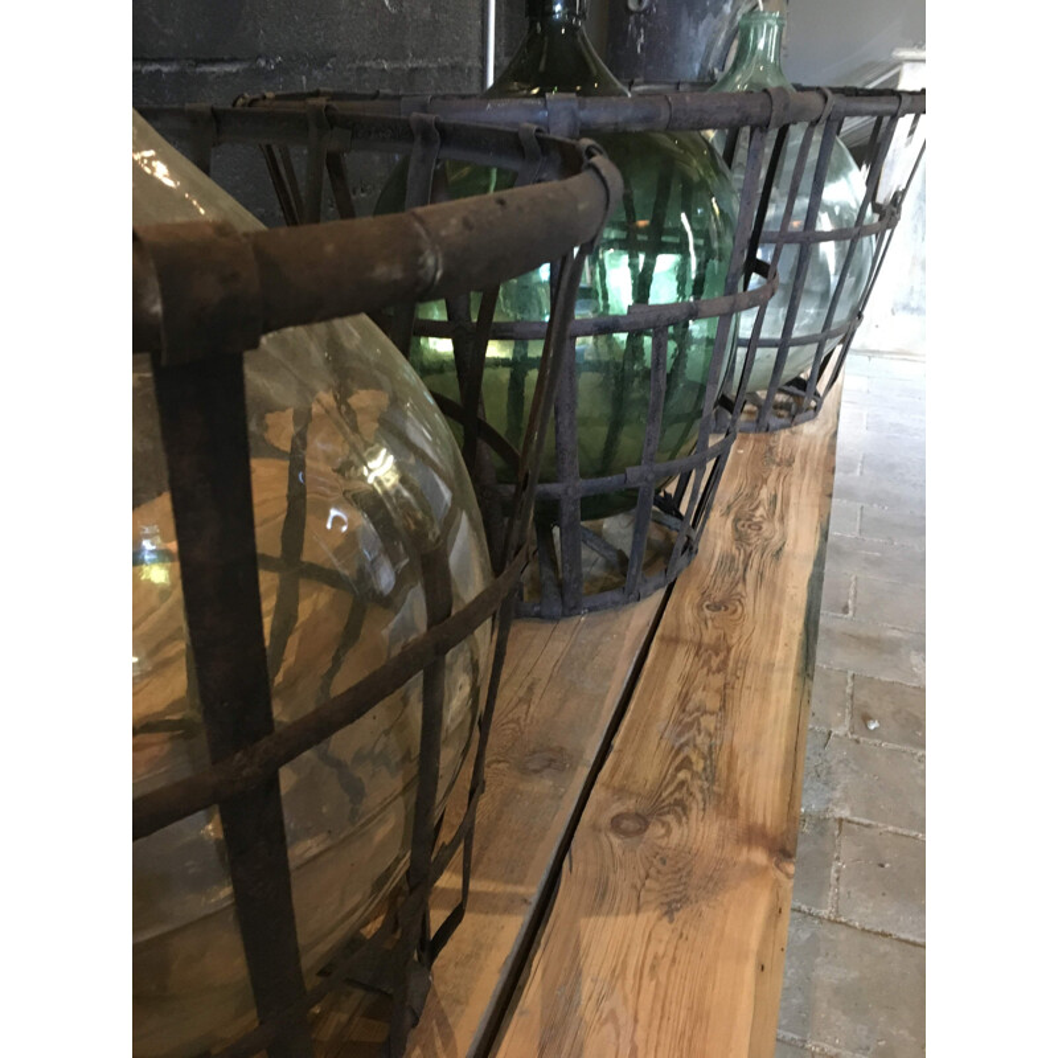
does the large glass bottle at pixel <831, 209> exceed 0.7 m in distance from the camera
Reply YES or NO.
YES.
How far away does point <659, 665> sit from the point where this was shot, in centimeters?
About 141.2 cm from the camera.
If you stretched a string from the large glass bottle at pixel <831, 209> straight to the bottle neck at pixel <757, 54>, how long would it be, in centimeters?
They're about 20.4 cm apart.
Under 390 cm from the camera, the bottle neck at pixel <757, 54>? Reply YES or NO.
YES.
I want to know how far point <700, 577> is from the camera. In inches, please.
Roughly 62.0 in.
